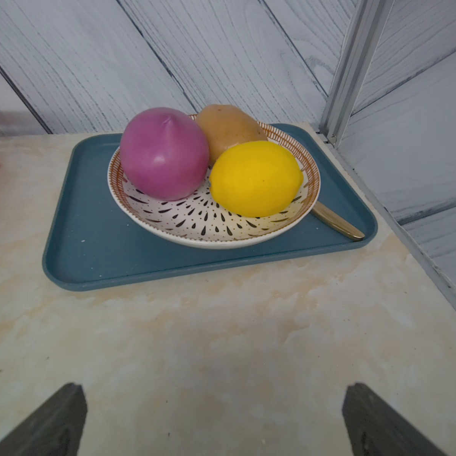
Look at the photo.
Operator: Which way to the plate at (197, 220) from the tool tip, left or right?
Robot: left
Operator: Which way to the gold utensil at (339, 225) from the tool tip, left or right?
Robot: right
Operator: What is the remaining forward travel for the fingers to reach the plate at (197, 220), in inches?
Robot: 5.8 in
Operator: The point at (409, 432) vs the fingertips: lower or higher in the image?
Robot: lower
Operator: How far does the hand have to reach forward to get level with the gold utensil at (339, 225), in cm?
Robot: 16.2 cm
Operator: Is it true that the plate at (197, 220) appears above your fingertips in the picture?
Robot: yes
